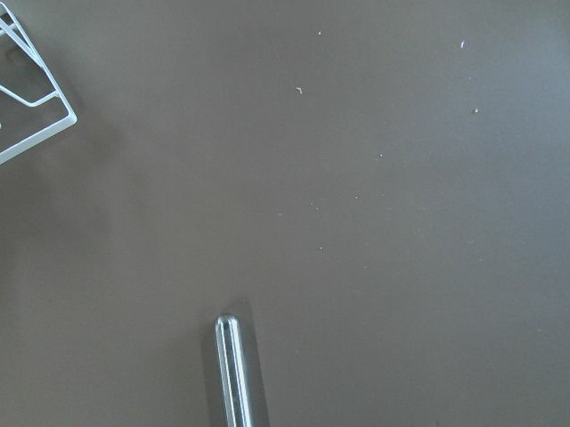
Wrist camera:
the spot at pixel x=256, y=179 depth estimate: 38.6 cm
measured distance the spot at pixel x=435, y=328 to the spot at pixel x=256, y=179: 21.4 cm
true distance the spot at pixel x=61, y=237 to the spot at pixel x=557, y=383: 47.0 cm
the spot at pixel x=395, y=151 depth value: 40.0 cm
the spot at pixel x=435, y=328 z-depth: 38.0 cm
